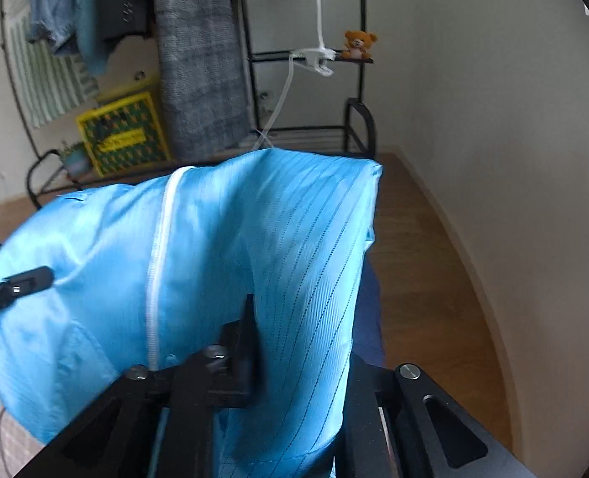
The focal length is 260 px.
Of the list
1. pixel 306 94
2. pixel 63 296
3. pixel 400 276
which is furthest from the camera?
pixel 306 94

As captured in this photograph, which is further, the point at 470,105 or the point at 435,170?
the point at 435,170

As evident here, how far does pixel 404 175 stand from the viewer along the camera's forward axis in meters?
1.12

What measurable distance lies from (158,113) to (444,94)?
3.301 feet

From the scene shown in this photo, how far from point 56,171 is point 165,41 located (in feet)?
3.55

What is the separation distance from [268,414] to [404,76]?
4.260ft

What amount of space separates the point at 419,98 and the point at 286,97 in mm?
594

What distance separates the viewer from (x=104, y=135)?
64.9cm

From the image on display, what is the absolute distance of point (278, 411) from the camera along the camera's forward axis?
0.06 m

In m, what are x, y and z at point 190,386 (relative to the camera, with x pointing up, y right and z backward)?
(-0.042, -0.029, -0.061)

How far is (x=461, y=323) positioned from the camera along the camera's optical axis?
636 mm

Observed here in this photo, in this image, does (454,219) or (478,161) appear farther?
(454,219)

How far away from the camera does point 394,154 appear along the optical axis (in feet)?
4.09

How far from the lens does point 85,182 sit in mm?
774

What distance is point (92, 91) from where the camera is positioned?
59.9 centimetres

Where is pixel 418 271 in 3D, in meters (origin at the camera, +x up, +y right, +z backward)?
(-0.107, 0.406, -0.775)

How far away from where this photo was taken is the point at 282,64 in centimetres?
90.3

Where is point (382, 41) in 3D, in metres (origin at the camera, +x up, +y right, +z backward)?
(0.855, 0.404, -0.841)

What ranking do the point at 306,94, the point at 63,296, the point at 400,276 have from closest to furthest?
the point at 63,296, the point at 400,276, the point at 306,94

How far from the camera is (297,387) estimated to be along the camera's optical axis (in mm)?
63

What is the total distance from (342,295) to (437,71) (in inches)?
42.75

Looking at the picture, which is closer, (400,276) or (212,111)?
(212,111)

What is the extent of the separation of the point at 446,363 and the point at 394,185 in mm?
770
